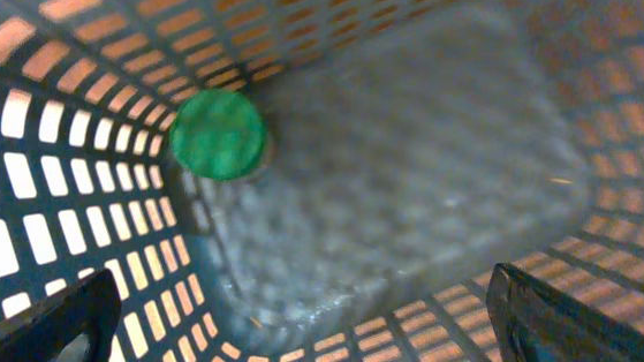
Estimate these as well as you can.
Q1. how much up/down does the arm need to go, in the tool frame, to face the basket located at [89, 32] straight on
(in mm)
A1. 43 up

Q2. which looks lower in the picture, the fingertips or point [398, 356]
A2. point [398, 356]

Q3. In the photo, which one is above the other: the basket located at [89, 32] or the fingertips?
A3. the basket located at [89, 32]

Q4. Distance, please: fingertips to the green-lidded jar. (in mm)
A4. 189

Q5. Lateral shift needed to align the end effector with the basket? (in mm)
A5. 119 left

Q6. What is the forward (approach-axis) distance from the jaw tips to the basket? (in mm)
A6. 143

